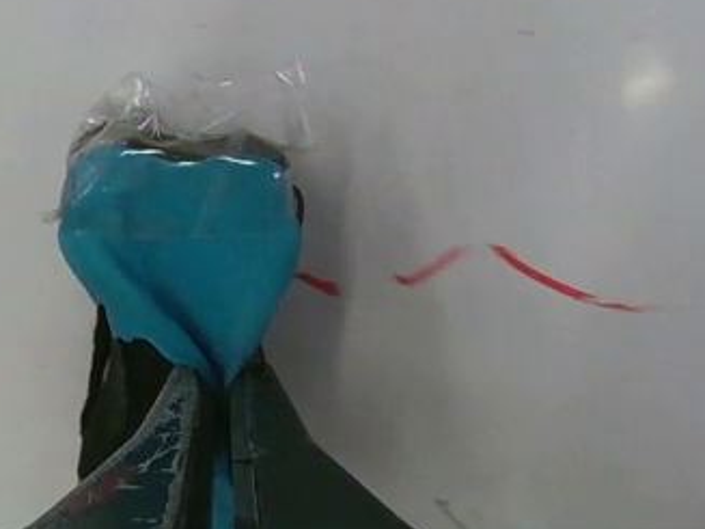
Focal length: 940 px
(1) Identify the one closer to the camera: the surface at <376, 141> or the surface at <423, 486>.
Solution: The surface at <376, 141>
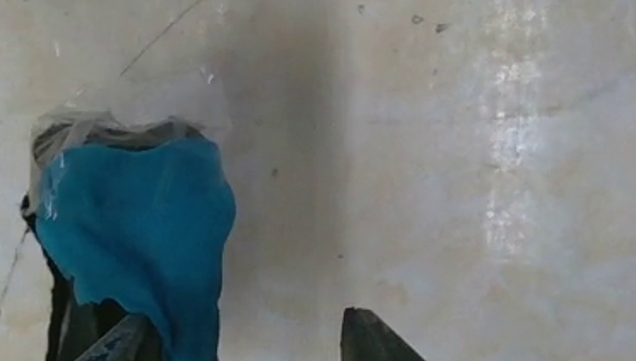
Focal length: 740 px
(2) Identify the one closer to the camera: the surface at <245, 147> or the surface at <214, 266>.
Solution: The surface at <214, 266>
